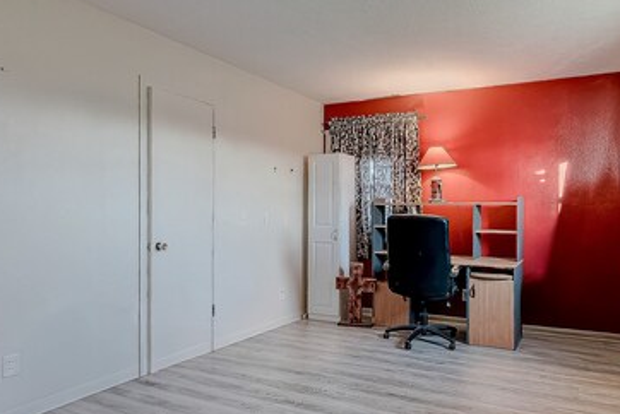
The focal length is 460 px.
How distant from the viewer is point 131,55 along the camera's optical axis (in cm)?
335

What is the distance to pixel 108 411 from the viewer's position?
2.75 meters

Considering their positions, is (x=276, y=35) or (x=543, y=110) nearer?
(x=276, y=35)

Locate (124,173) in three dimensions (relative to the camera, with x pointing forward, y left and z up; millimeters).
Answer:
(3279, 1228, 215)

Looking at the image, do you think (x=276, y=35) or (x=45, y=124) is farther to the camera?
(x=276, y=35)

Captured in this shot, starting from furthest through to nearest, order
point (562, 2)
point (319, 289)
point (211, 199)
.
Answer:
point (319, 289), point (211, 199), point (562, 2)

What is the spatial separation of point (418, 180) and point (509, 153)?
0.96 m

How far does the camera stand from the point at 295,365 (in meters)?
3.46

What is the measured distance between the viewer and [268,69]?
4235mm

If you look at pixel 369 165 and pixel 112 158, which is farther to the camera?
pixel 369 165

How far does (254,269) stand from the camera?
4404 mm

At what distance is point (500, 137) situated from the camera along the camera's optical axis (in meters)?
4.42

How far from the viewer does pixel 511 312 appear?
3646mm

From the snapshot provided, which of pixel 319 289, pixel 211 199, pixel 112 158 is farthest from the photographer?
pixel 319 289

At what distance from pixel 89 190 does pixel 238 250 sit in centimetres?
146

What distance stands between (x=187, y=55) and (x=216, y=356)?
2.38 m

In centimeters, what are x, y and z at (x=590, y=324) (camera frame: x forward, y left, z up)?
(395, -260, -109)

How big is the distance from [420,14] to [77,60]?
84.6 inches

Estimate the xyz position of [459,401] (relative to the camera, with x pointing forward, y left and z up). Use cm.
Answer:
(268, -92, -119)

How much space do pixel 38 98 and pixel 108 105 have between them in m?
0.44

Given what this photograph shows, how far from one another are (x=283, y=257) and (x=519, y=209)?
2371 mm

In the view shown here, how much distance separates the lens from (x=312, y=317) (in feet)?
16.5

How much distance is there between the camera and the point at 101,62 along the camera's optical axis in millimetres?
3179
